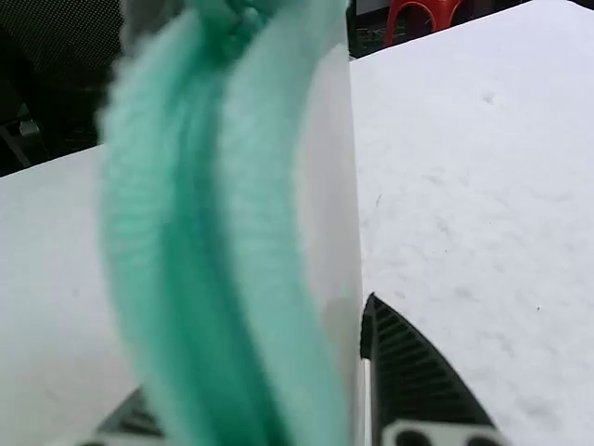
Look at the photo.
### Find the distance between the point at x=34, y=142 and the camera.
27.9in

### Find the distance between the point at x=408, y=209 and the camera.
13.6in

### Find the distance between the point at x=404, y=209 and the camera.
13.6in

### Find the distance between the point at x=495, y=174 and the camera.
14.4in

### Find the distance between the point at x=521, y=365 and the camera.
9.7in

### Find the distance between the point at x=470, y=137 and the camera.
16.0in

